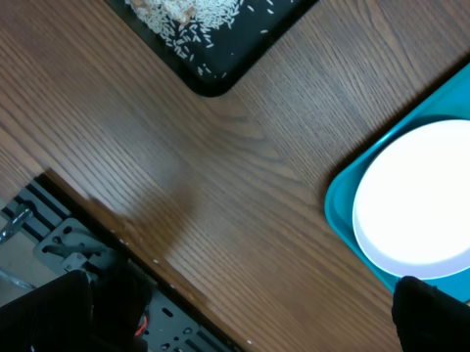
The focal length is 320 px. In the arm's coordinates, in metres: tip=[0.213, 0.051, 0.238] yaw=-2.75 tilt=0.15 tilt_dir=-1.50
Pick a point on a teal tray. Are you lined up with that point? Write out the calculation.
Teal tray: pixel (346, 199)
Spot straight below the gripper: (232, 134)
Error right in the picture: about 0.127 m
Error up in the picture: about -0.073 m
Picture right, in the arm's axes = (cos(yaw), sin(yaw)) = (cos(-2.75), sin(-2.75)) = (-0.924, -0.382)
Picture up, in the arm's axes = (-sin(yaw), cos(yaw)) = (0.382, -0.924)
Move = error right * picture right + error up * picture up = 0.127 * (-0.924, -0.382) + (-0.073) * (0.382, -0.924) = (-0.145, 0.019) m
Target = tip + move = (0.213, 0.051) + (-0.145, 0.019) = (0.068, 0.070) m
Distance to move = sqrt((-0.145)^2 + 0.019^2) = 0.146 m
Lined up (within 0.02 m)? 0.146 >= 0.02, so no
